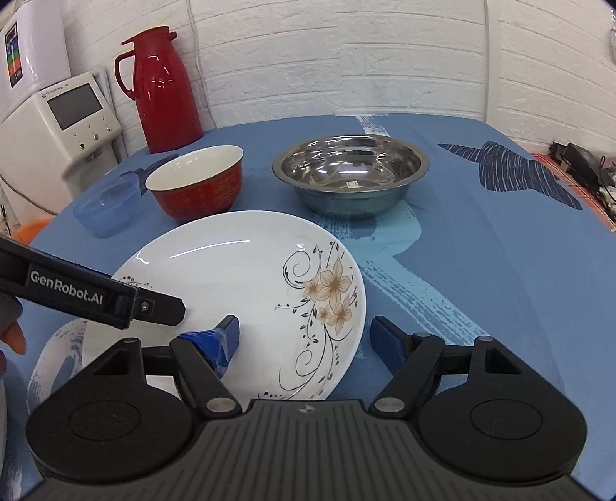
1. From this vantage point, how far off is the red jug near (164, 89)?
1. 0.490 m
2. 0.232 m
1
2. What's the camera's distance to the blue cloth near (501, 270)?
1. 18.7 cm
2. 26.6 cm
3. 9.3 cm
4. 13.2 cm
1
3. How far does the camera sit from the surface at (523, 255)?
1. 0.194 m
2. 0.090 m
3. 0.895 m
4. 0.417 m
1
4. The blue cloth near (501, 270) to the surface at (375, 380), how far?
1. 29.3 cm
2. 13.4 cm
2
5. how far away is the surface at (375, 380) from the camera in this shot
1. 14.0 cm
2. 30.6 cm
1
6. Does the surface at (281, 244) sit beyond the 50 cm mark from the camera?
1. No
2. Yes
1
